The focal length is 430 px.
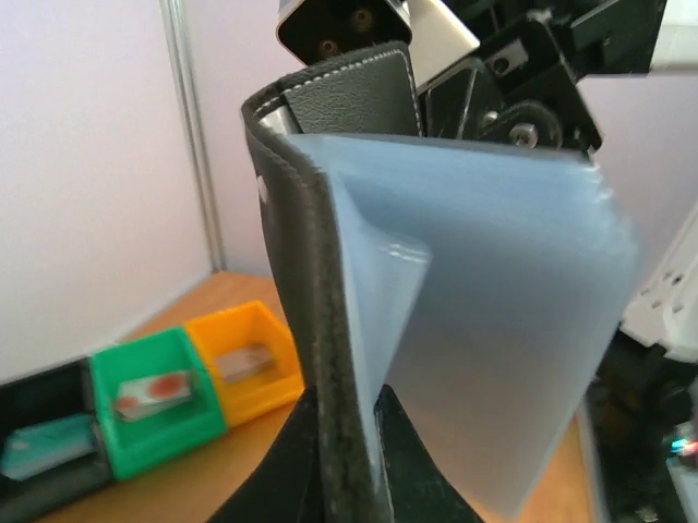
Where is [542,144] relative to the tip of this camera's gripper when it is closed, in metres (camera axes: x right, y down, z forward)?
(0.069, -0.074, 0.055)

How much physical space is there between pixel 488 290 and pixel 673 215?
714 millimetres

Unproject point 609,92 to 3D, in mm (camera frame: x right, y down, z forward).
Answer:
(373, -236, 598)

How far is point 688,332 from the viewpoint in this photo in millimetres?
376

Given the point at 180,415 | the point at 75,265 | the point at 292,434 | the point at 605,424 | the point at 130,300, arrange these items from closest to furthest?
the point at 292,434
the point at 605,424
the point at 180,415
the point at 75,265
the point at 130,300

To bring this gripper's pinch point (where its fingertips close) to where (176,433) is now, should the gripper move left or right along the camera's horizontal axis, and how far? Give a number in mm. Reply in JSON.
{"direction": "left", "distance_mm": 191}

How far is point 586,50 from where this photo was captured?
0.227m

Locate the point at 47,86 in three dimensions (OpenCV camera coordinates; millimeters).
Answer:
(-412, -238, 584)

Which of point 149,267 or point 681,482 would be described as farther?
point 149,267

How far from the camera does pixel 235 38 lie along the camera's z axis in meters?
0.759

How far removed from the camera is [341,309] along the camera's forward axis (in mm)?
75

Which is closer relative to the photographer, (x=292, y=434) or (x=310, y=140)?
(x=292, y=434)

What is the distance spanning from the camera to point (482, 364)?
0.101m

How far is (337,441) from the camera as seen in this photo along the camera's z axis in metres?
0.065

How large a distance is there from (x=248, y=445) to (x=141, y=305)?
413 mm

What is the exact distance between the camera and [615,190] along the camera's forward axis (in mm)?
646

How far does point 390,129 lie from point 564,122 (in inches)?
3.54

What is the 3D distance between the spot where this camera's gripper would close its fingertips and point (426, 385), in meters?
0.023

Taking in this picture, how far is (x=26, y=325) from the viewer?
0.599 metres

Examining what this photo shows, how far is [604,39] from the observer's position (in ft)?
0.737

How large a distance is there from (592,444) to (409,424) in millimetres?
521

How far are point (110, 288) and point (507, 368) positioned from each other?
0.764 meters

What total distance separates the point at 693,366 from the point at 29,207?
79.3 cm

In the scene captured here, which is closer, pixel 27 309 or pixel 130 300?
pixel 27 309

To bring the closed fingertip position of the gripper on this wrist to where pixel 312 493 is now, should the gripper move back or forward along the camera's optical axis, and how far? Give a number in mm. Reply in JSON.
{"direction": "back", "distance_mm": 37}

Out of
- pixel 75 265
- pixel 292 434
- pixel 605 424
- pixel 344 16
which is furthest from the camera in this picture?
pixel 75 265

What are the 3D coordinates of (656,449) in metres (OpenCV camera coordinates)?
(0.317, 0.195, 0.431)
